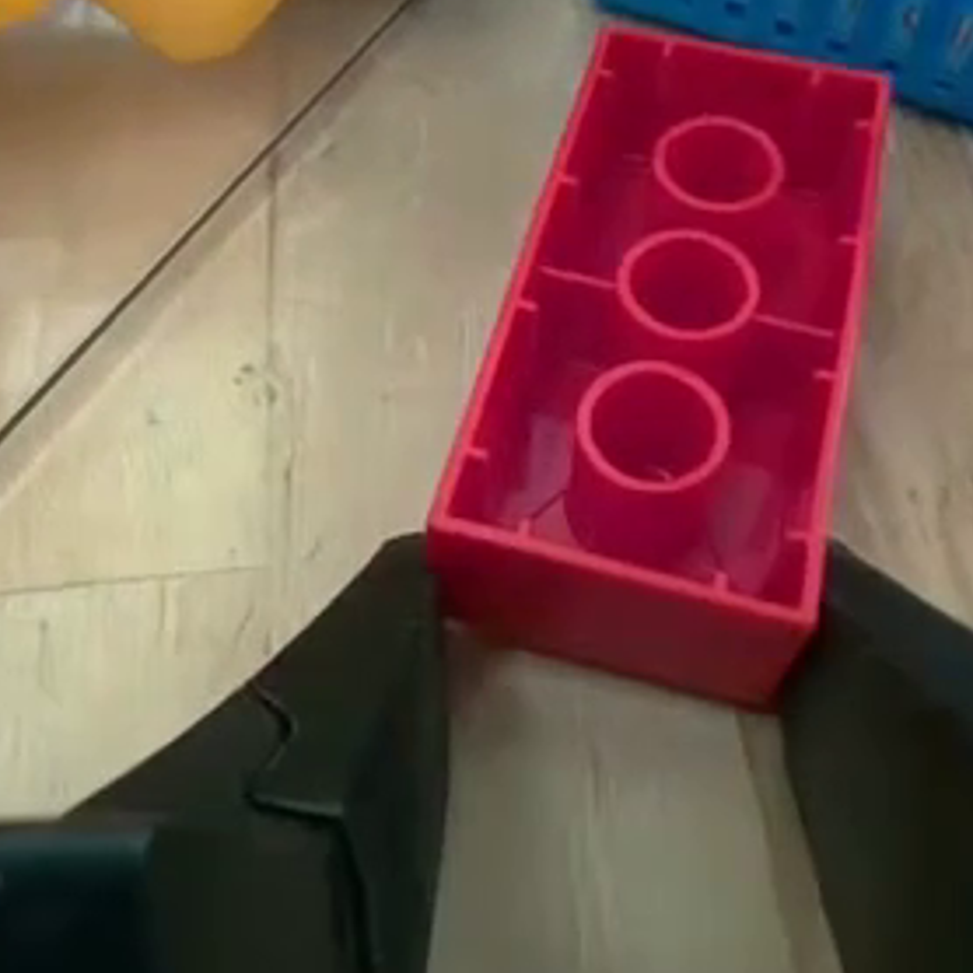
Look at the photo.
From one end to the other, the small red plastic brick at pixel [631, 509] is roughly 64 mm.
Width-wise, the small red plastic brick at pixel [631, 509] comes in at 31 mm.
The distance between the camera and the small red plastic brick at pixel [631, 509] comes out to 97 mm.
